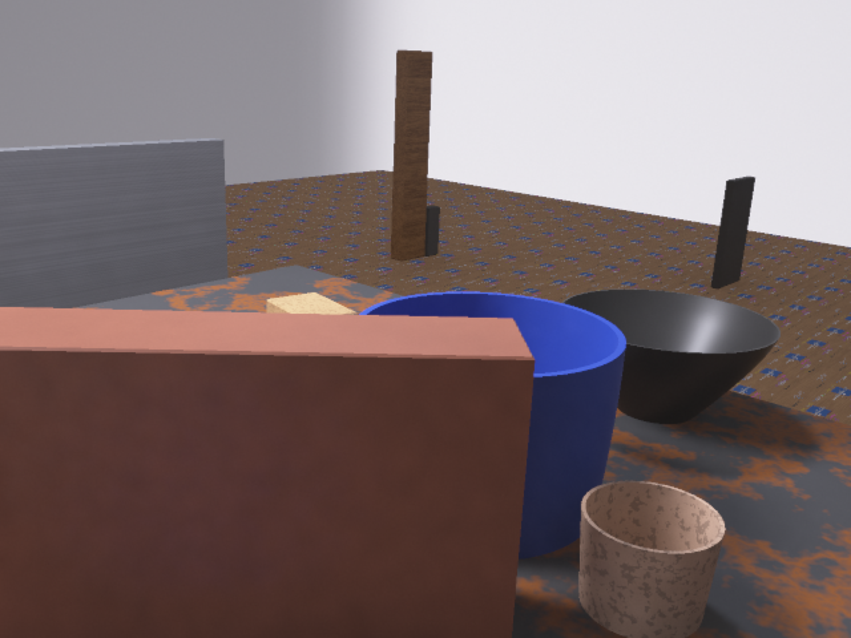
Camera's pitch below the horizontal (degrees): 17
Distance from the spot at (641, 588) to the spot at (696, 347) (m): 0.255
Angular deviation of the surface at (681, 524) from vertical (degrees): 4
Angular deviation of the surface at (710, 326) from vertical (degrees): 31
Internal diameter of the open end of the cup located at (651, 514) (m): 0.047
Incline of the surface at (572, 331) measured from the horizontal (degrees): 89
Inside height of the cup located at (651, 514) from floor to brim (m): 0.031
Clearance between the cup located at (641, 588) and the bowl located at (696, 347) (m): 0.109
